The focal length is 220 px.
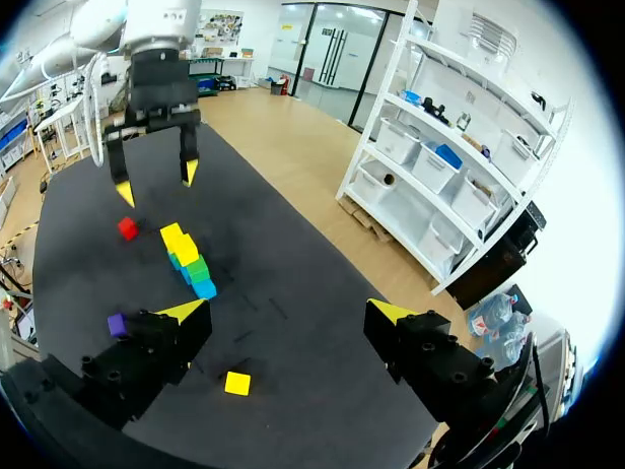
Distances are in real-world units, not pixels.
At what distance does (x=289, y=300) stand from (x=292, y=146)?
6.748 ft

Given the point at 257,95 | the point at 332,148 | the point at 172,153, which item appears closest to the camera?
the point at 172,153

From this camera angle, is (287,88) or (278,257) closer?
(278,257)

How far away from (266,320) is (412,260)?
1468 millimetres

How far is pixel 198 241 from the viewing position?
14.53 inches

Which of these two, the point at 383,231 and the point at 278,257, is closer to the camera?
the point at 278,257

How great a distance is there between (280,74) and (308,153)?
2.507 meters

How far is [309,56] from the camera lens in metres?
2.707

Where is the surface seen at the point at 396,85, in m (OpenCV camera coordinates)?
(0.694, -1.166, 1.309)

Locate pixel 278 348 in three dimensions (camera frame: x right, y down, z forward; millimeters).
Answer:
(-49, 175, 291)

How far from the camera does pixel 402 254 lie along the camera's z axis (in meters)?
1.525

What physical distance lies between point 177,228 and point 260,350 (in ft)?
0.727

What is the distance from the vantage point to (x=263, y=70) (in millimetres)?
3138

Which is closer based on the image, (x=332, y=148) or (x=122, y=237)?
(x=122, y=237)

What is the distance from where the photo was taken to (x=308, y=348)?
30.4 centimetres

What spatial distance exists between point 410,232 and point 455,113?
100.1 centimetres

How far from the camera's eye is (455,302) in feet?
4.457

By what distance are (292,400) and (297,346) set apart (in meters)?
0.089

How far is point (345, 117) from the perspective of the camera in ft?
9.885

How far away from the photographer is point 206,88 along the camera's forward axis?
8.450 feet

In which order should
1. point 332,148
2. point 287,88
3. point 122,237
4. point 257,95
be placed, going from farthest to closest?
point 287,88
point 257,95
point 332,148
point 122,237

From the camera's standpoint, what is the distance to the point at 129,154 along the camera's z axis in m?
0.454

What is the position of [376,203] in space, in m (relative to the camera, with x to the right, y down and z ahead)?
(0.485, -0.229, 1.550)
